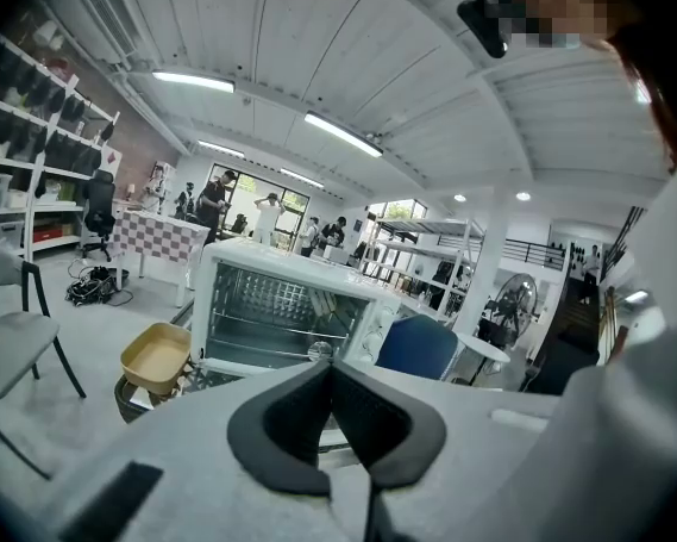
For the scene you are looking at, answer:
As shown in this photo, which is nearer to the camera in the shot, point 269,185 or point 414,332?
point 414,332

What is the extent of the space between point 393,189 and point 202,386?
15.549 feet

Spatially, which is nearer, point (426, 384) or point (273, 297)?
point (426, 384)

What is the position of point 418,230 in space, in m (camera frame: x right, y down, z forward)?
(1.516, -0.767, 3.218)

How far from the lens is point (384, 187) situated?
4.29 m

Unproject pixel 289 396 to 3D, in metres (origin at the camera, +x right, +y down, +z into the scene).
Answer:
(-0.021, 0.054, 0.066)

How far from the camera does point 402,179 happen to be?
3.55 m

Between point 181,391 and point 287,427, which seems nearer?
point 287,427

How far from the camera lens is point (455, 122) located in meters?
1.58

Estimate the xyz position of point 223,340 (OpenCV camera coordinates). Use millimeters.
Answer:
(-274, 166, 364)

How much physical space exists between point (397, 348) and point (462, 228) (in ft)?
7.02

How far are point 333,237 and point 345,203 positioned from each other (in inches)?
79.95

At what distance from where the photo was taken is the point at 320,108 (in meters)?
2.12

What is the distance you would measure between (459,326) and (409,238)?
2563 mm

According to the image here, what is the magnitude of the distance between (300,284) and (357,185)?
4890 mm

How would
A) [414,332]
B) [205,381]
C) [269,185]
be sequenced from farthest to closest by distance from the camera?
[269,185], [414,332], [205,381]

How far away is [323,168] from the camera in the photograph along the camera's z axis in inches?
162.96

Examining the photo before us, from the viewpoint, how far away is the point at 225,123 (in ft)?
9.06

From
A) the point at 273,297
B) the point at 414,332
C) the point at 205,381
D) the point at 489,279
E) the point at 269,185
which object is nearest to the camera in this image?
the point at 205,381

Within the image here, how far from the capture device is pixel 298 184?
4628 millimetres

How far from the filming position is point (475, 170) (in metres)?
2.29

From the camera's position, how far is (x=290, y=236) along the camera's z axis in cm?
485.9

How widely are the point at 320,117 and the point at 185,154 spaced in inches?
166.60
